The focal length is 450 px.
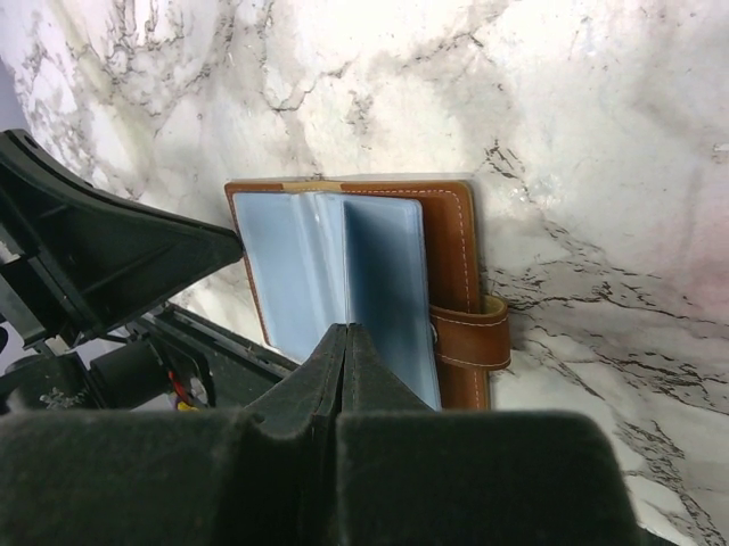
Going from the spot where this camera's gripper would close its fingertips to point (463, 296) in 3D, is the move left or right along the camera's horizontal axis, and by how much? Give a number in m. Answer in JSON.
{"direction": "right", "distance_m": 0.039}

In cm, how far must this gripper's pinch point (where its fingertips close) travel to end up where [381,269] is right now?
3.1

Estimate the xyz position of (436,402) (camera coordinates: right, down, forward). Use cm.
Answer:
(2.6, 4.9, 17.1)

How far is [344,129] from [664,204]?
115mm

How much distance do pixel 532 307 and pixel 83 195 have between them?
8.21 inches

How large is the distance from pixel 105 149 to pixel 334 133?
0.293 m

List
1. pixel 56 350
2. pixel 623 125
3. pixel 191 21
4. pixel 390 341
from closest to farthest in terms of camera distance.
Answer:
pixel 623 125 → pixel 390 341 → pixel 56 350 → pixel 191 21

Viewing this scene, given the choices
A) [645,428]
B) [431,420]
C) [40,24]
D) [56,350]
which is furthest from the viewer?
[40,24]

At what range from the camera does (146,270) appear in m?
0.230

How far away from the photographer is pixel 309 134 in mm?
194

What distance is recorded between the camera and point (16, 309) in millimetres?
192

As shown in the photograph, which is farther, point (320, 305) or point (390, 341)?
point (320, 305)

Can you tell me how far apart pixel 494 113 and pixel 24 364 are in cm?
43.0

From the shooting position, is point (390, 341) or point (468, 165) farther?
point (390, 341)

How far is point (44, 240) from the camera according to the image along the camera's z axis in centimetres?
19.9

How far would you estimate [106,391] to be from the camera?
41.0 centimetres

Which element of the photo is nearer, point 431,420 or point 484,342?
point 431,420

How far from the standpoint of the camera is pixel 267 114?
0.209 meters

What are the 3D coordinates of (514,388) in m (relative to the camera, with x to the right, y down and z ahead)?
(0.055, 0.042, 0.166)

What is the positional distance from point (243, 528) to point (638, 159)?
0.120 m

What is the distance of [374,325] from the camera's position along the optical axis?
0.588ft

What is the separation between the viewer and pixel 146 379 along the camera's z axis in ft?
1.426

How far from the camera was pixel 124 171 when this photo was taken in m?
0.366

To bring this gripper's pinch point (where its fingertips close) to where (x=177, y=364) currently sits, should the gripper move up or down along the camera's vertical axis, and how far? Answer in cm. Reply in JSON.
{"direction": "down", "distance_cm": 6.8}

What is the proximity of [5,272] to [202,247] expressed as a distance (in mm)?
85

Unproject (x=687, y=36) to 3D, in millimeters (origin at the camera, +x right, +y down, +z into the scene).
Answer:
(70, -53, 97)

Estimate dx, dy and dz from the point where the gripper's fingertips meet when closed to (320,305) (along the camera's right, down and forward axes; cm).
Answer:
(-1.7, -0.5, 6.8)
